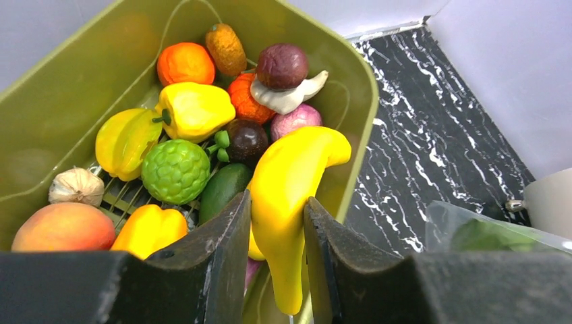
**Question:** Which is more close to camera, the surface at (363, 100) or the surface at (544, 46)? Use a full sentence.
**Answer:** Of the surface at (363, 100) and the surface at (544, 46), the shallower in depth is the surface at (363, 100).

**Question:** Which is more close to camera, the surface at (381, 131) or the surface at (84, 17)? Use a full sentence.
**Answer:** Of the surface at (381, 131) and the surface at (84, 17), the shallower in depth is the surface at (84, 17).

**Question:** Which is more close to camera, the surface at (447, 28) or the surface at (69, 194)? Use a full sentence.
**Answer:** Of the surface at (447, 28) and the surface at (69, 194), the shallower in depth is the surface at (69, 194).

**Question:** How much distance lies between the surface at (69, 194) and the surface at (166, 184), point to point? Use a full sentence.
**Answer:** In the real scene, the surface at (69, 194) and the surface at (166, 184) are separated by 92mm, point to point.

**Question:** What is the depth value of the surface at (166, 184)? Use a full sentence.
**Answer:** The surface at (166, 184) sits 304mm from the camera.

